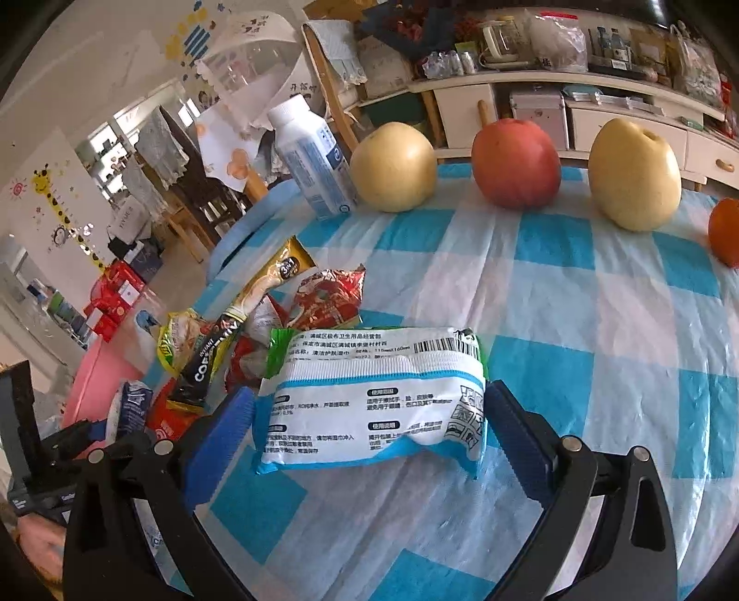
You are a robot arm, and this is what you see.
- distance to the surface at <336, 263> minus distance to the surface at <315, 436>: 0.144 metres
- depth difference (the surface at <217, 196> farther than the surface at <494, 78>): 0.464 metres
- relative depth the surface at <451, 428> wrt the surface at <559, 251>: -0.061 metres
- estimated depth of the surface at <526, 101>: 0.736 metres
